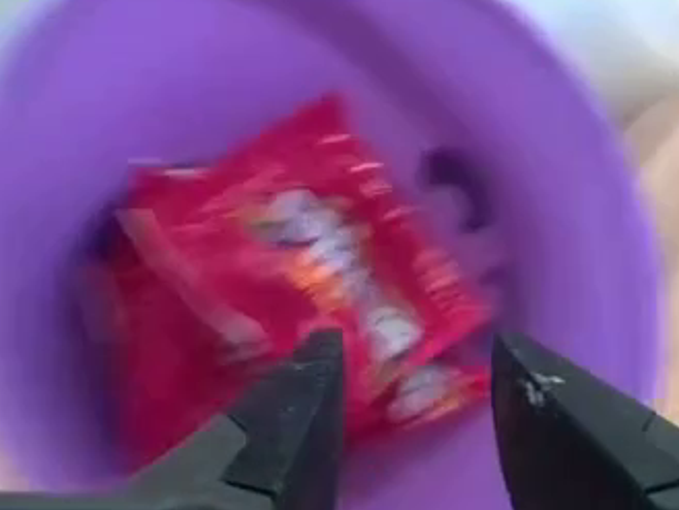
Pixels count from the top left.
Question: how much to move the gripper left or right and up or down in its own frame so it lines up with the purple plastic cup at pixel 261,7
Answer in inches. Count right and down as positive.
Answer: [-1.4, -2.2]

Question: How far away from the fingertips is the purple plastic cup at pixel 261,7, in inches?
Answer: 3.8

